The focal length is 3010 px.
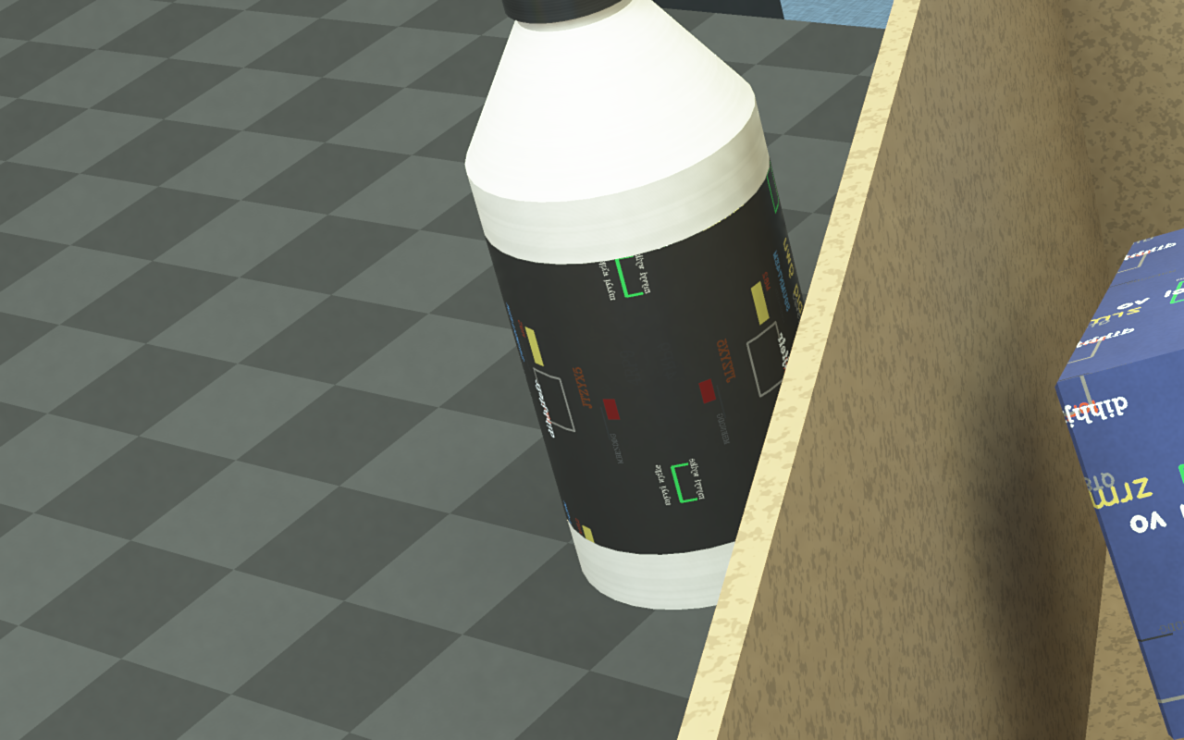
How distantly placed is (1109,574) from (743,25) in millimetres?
353

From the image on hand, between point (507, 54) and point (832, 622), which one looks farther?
point (507, 54)

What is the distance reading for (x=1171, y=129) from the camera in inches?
26.57

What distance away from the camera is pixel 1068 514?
23.68 inches

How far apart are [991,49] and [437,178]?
0.361 meters

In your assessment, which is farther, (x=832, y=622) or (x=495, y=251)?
(x=495, y=251)

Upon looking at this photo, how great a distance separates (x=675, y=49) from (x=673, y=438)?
3.31 inches

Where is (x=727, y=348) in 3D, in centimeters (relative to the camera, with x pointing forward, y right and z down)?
(64.4, 2.9, -0.5)

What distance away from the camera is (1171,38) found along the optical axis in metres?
0.663

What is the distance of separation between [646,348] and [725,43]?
12.61 inches

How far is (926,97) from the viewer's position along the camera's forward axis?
0.498m

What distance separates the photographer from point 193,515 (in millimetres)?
763

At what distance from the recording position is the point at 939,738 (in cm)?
45.6

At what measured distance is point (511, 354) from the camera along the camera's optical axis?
0.797m

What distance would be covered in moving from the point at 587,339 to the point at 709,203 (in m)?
0.040

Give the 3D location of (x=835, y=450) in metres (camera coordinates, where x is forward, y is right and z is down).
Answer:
(0.408, 0.033, 0.011)

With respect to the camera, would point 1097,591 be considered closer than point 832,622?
No

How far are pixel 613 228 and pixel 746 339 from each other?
0.042 meters

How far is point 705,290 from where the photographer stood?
636mm

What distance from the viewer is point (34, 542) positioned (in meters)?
0.771

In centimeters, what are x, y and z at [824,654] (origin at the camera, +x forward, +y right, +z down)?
(39.0, 3.0, 3.7)
